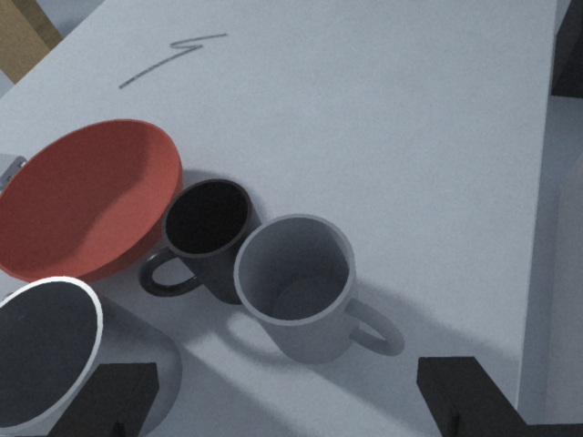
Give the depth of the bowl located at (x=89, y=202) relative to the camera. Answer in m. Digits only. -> 0.415
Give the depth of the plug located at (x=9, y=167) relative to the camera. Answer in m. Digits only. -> 0.457
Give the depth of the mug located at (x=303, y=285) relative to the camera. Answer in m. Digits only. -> 0.320
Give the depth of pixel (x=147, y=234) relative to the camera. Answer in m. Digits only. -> 0.313
